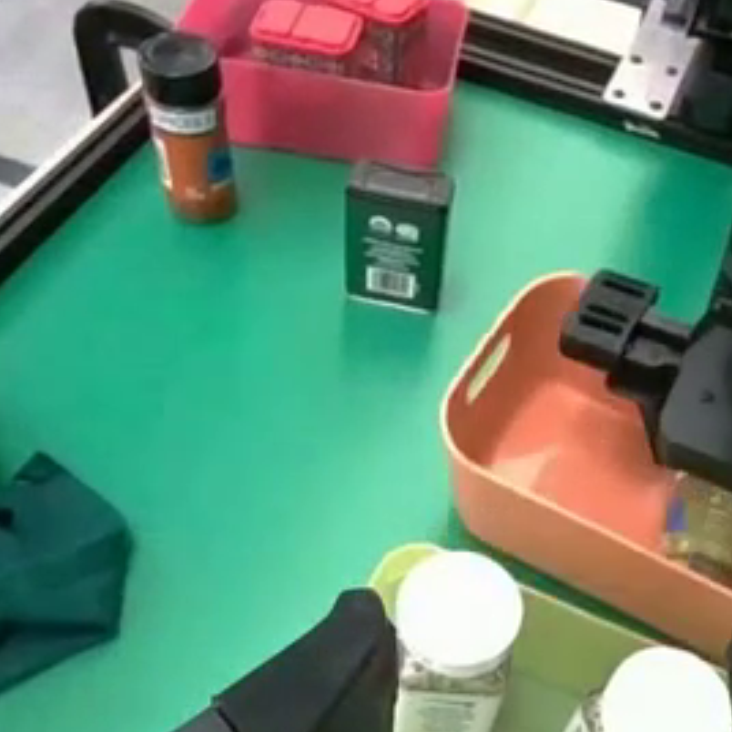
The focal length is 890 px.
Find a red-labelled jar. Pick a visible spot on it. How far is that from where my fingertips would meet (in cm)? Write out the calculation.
Where the fingertips would meet: pixel (560, 638), depth ~ 11.0 cm
Red-labelled jar: pixel (181, 135), depth ~ 52.3 cm
Forward = object depth - fingertip depth = 52.3 - 11.0 = 41.3 cm
Right of the fingertips ~ -18.6 cm
Down from the fingertips ~ -22.6 cm
Distance = sqrt(forward**2 + right**2 + down**2) = sqrt(41.3**2 + (-18.6)**2 + (-22.6)**2) = 50.6 cm
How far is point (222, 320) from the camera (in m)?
0.537
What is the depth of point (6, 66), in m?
2.068
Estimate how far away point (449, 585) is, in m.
0.330
